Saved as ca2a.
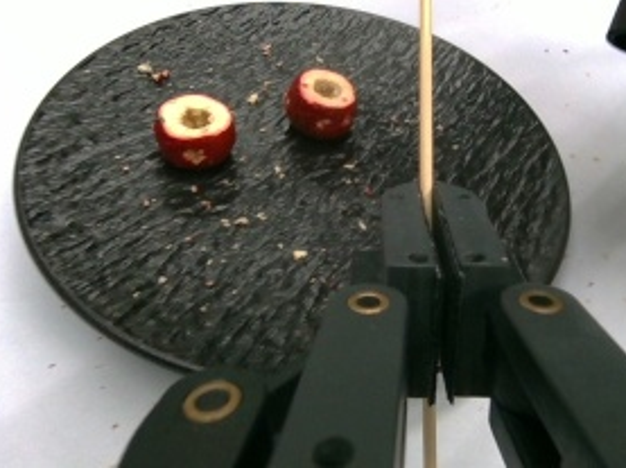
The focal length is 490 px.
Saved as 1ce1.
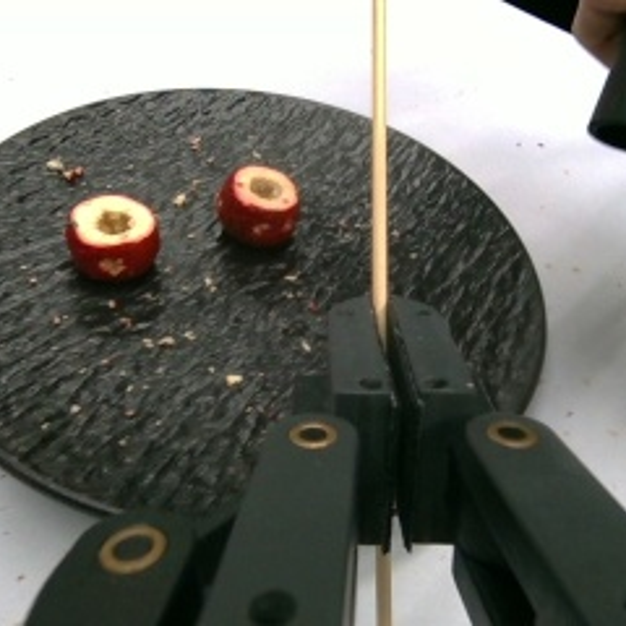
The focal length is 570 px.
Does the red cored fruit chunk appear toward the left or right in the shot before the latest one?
left
